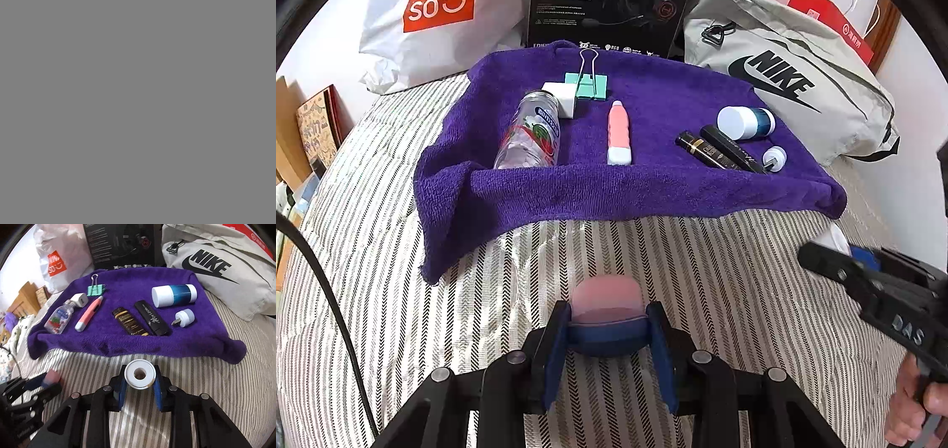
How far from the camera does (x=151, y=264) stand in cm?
26.3

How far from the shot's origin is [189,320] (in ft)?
0.442

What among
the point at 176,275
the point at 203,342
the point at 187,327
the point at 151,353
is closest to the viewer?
the point at 203,342

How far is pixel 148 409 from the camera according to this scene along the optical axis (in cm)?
10.2

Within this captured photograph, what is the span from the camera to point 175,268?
0.655ft

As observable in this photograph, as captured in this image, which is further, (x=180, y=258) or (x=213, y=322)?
(x=180, y=258)

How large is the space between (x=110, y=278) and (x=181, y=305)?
19.0 cm

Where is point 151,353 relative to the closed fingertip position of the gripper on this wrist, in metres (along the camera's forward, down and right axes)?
(-0.006, -0.023, 0.012)

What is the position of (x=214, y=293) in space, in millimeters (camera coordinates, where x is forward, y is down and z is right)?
(187, -112, 174)

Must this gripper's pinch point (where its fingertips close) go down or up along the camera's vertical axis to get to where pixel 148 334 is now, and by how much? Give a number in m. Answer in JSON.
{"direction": "up", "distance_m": 0.045}

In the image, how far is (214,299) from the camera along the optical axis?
0.191 m

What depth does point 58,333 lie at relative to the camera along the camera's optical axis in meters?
0.156

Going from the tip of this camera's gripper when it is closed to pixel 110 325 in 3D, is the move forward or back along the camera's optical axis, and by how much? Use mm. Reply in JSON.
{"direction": "forward", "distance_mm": 35}

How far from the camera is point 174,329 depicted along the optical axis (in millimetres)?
149

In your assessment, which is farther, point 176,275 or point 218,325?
point 176,275

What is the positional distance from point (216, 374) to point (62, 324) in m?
0.269

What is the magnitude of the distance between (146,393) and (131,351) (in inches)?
2.07

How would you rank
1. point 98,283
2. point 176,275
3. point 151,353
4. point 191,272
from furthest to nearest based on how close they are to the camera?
point 98,283, point 176,275, point 191,272, point 151,353

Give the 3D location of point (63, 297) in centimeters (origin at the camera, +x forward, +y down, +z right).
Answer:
(20.6, -11.5, -20.3)

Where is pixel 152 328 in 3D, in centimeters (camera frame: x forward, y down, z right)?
(14.2, -1.8, 1.6)

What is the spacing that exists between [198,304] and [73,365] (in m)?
0.228

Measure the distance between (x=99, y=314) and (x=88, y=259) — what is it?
260 millimetres

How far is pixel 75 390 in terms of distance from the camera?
0.117 meters

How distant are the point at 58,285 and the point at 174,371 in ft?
1.445

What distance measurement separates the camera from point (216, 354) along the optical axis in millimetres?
111

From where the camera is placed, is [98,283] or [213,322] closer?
[213,322]

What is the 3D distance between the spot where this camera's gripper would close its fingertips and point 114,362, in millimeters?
36
